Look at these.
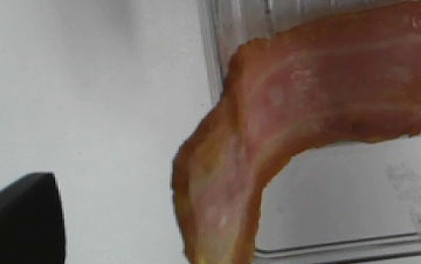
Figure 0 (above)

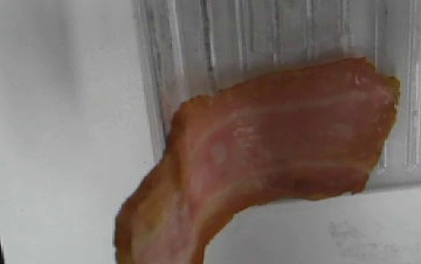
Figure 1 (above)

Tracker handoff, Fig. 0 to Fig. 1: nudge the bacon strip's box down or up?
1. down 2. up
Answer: 1.
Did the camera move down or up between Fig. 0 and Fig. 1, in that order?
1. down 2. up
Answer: 2.
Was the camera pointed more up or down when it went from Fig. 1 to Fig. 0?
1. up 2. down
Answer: 2.
